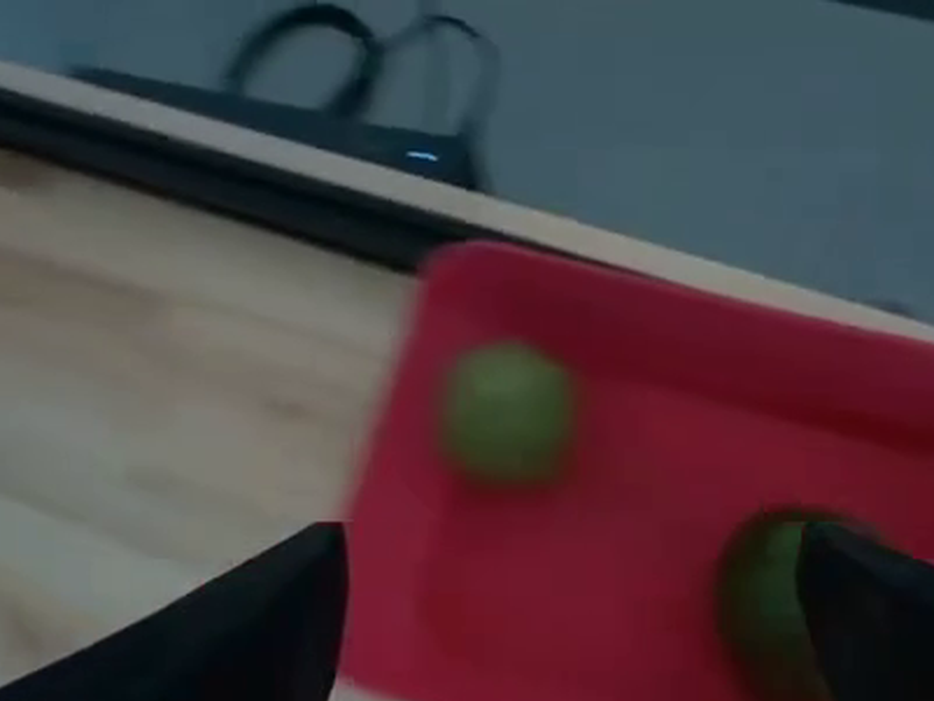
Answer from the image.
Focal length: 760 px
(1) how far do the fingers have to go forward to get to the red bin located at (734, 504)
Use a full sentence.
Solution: Along where the gripper points, the separation between its tips and the red bin located at (734, 504) is 13.2 centimeters.
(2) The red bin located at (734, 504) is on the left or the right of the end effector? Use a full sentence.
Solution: The side of the gripper that the red bin located at (734, 504) is on is the right.
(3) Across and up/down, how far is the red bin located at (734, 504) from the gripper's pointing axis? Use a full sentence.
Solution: To line the gripper up with the red bin located at (734, 504) in its own frame, it should move 6.4 centimeters right and 5.8 centimeters down.
